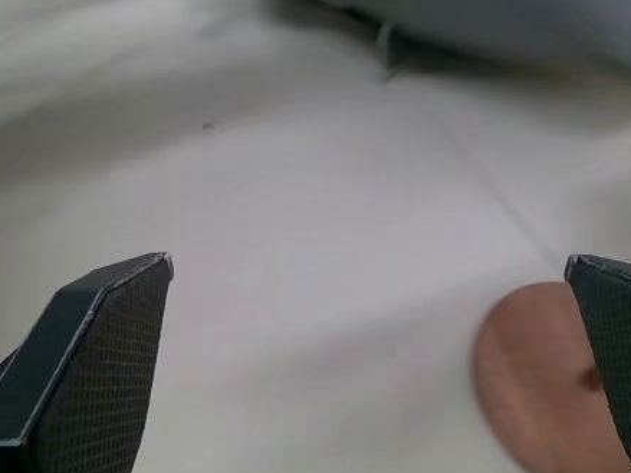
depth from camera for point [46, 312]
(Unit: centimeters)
7.2 cm

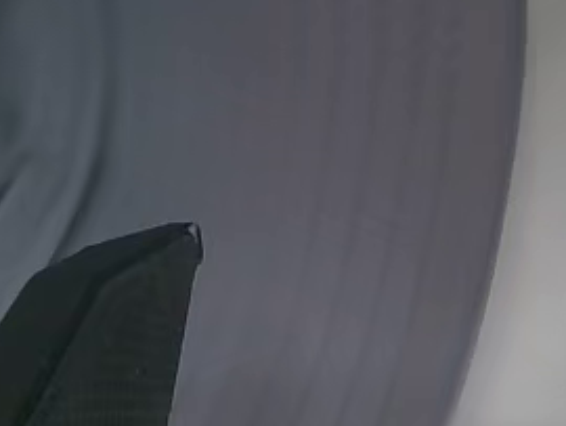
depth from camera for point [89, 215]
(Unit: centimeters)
15.3 cm

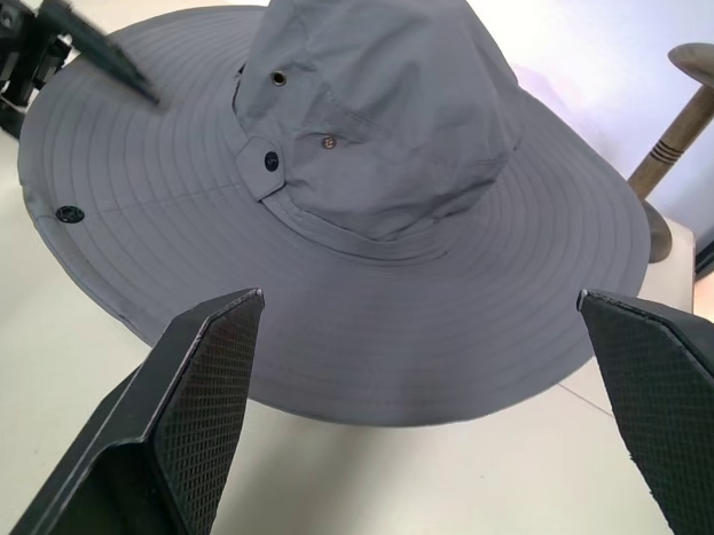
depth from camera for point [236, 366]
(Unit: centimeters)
8.6 cm

